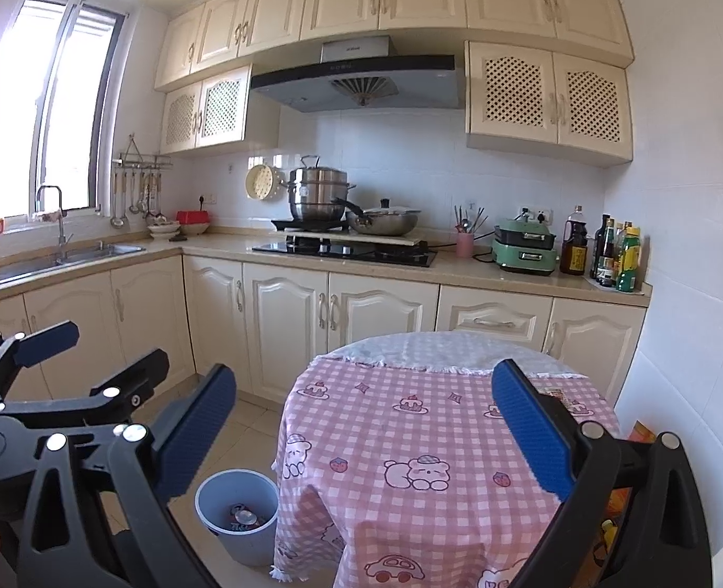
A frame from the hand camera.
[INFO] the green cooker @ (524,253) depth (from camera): 1078 millimeters
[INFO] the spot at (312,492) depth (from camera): 344 millimeters
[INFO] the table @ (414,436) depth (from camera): 419 millimeters
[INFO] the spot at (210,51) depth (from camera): 1281 millimeters
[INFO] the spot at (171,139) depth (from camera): 1631 millimeters
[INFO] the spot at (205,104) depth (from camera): 1500 millimeters
